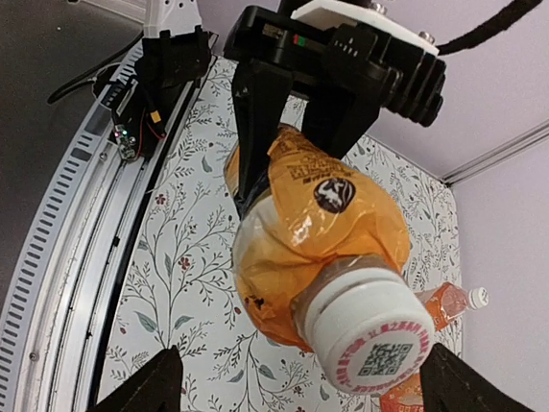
Looking at the image, the white cap near 369,329 is positioned relative to the bottle near 322,246 in this vertical direction: down.
The correct sideways move for the gripper to avoid the white cap near 369,329 is to the left.
